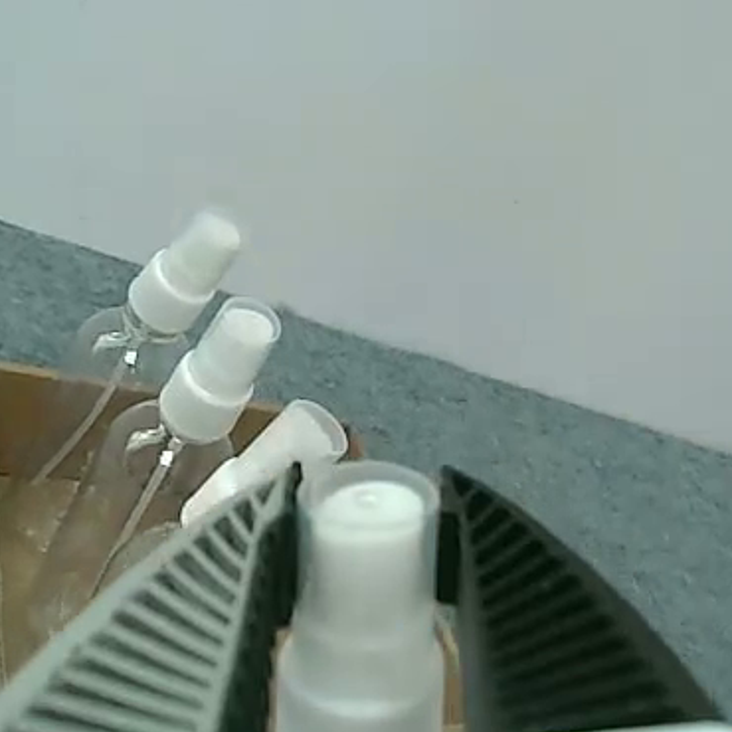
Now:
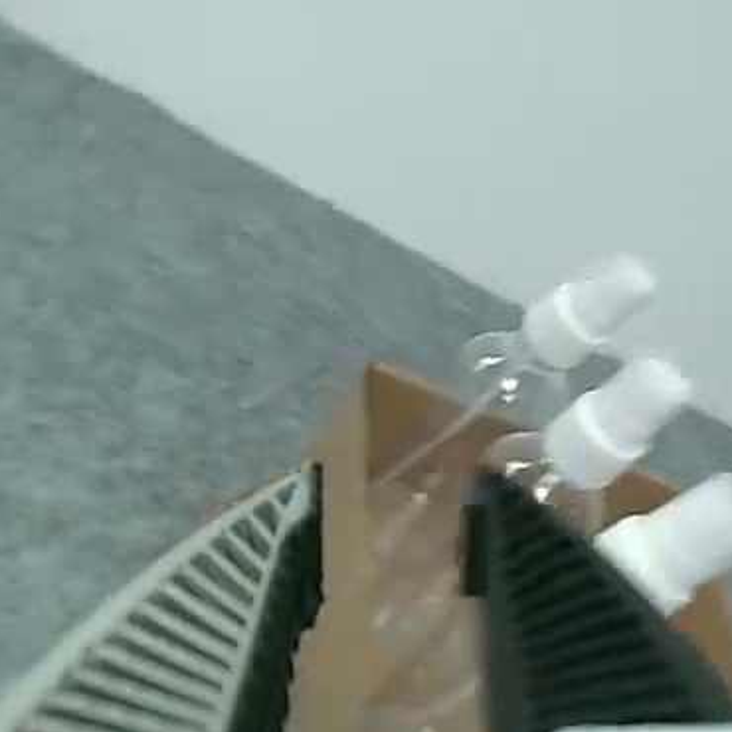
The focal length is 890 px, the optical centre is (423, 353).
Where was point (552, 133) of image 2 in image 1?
[169, 97]
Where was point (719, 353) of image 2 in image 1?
[379, 285]
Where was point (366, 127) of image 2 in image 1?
out of view
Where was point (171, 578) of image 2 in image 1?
on the gripper
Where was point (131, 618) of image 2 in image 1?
on the gripper
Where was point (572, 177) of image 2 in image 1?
[200, 138]
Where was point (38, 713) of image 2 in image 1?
on the gripper
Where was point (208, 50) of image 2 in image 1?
out of view
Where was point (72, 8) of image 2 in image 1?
out of view
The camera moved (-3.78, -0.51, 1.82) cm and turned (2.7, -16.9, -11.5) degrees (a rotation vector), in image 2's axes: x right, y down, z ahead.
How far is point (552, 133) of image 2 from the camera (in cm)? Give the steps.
In image 1: (169, 97)
Lens distortion: small
Without the rotation = (169, 97) rotated by (-2.7, 16.9, 11.5) degrees = (487, 131)
Disparity in x = 487 - 552 = -65 px
Pixels from centre = 487 - 423 = 64 px
Depth = (focal length * move right - pixels from centre * move ahead) / disparity = (890 * (-3.78) - 64 * 1.82) / (-65) = (-3364.2 - 116.48) / (-65) = -3480.68 / (-65) = 53.5 cm
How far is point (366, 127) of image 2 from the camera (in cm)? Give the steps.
In image 1: out of view, so can't triangulate
Depth ≈ 55.7 cm
